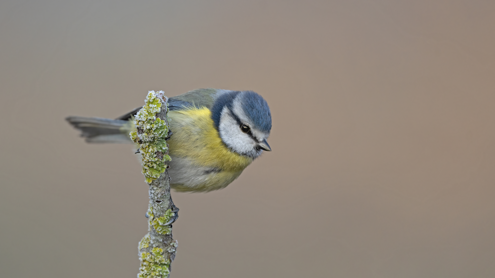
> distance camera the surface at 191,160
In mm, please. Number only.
226
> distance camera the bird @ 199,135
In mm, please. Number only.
227
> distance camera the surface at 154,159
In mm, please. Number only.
174
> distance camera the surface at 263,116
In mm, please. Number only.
226
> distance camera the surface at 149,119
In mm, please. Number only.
170
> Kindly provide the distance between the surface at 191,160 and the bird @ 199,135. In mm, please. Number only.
13
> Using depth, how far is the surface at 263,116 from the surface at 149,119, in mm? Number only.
73
